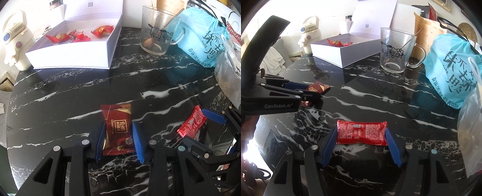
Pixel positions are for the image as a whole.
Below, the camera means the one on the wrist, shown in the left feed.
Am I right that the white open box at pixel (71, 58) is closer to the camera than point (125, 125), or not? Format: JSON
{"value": false}
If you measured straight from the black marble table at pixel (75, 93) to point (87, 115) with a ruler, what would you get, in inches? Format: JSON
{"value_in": 2}
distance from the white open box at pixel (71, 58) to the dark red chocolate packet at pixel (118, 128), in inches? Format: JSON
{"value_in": 6}
